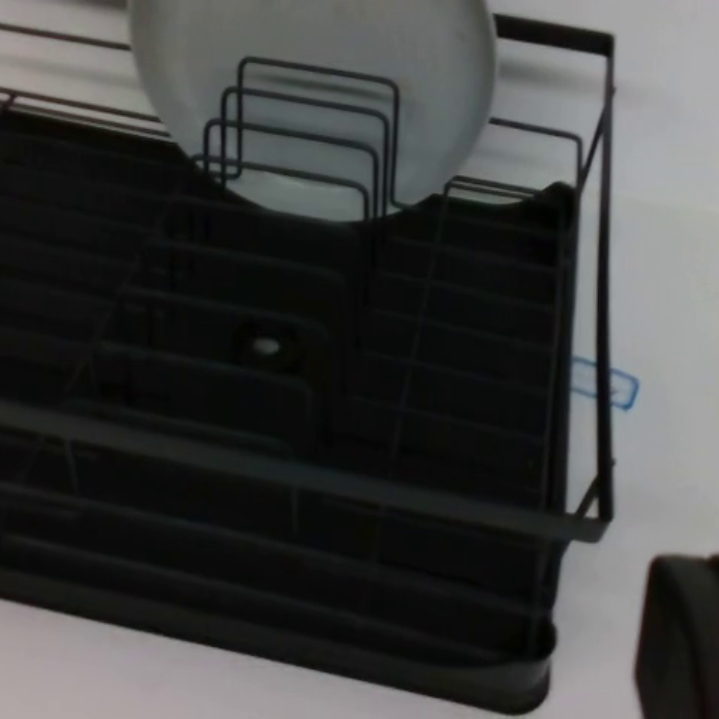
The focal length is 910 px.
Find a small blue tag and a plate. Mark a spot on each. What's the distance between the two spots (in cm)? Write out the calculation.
Small blue tag: pixel (626, 385), depth ≈ 45.7 cm
Plate: pixel (430, 45), depth ≈ 45.9 cm
Difference across the image ≈ 19.7 cm
Depth difference = 45.9 - 45.7 = 0.2 cm
Distance = √(difference across the image² + depth difference²) = √(19.7² + 0.2²) = 19.7 cm
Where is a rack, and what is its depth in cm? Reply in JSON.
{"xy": [289, 390], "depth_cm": 41.4}
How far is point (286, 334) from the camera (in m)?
0.431
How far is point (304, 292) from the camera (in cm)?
45.5
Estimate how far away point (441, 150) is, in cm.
47.9
